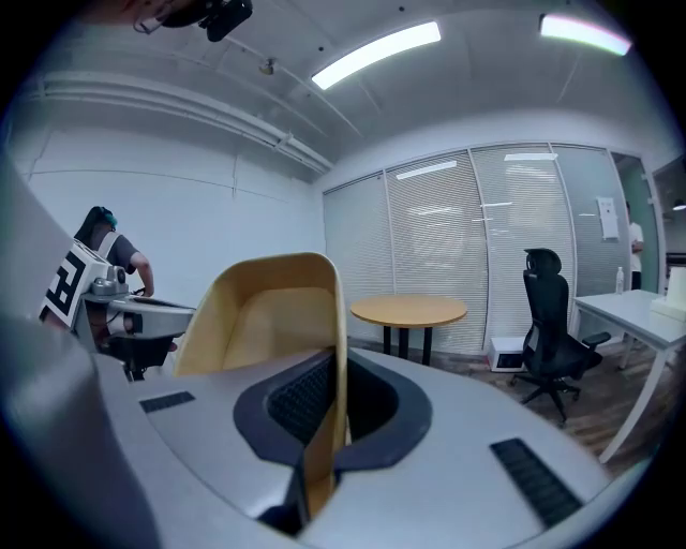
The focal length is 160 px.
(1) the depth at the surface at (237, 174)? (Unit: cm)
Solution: 170.5 cm.
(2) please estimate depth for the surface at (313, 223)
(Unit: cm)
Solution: 266.2 cm.
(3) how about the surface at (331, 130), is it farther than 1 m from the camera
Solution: Yes.
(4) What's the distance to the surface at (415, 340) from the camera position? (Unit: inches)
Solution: 74.3 in.
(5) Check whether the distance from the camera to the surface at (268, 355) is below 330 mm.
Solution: Yes.
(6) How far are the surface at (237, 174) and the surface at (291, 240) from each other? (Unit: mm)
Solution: 1180 mm.
